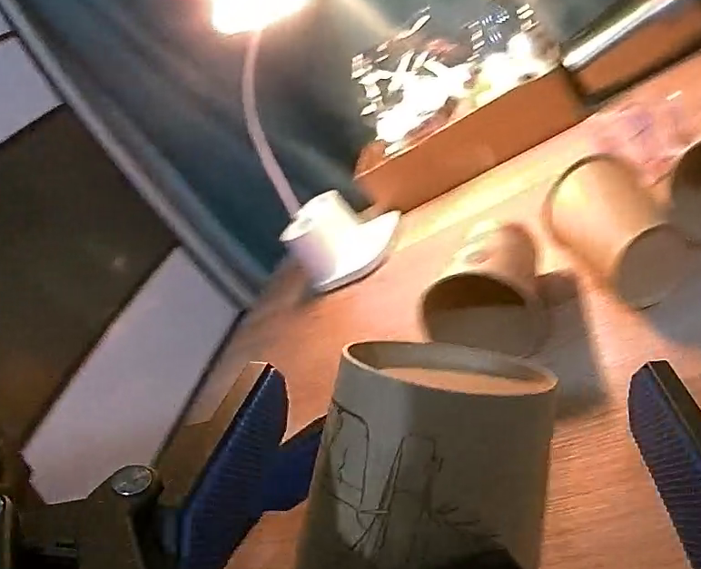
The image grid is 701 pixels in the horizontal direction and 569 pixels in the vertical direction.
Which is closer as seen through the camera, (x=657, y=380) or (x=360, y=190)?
(x=657, y=380)

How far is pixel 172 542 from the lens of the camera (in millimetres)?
75

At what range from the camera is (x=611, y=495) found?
0.703ft

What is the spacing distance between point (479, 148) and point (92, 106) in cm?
49.1

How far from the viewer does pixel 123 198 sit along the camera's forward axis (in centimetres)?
66.2

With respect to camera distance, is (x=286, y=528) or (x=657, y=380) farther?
(x=286, y=528)

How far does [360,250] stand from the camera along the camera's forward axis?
607mm

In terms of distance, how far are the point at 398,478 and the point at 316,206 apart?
1.740ft

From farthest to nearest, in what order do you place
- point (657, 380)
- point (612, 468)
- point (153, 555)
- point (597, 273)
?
1. point (597, 273)
2. point (612, 468)
3. point (657, 380)
4. point (153, 555)

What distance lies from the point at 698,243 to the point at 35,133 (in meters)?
0.675

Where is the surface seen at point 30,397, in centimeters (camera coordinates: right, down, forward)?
(-32.6, 12.0, 49.2)

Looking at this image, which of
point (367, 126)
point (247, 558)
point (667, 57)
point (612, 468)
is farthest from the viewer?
point (367, 126)

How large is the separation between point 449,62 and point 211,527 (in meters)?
0.584

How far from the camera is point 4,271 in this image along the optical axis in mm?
514

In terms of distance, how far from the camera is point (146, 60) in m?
0.630

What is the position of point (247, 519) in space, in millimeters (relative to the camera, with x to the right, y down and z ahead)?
(-21, 44, 98)

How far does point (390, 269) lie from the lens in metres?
0.559

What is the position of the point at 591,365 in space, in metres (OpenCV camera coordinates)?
(0.128, 0.046, 0.281)

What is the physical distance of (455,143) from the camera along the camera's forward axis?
1.860ft

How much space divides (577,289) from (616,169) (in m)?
0.083

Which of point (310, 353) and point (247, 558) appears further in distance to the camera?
point (310, 353)

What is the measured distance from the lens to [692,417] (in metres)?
0.084

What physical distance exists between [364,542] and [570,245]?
0.811 ft
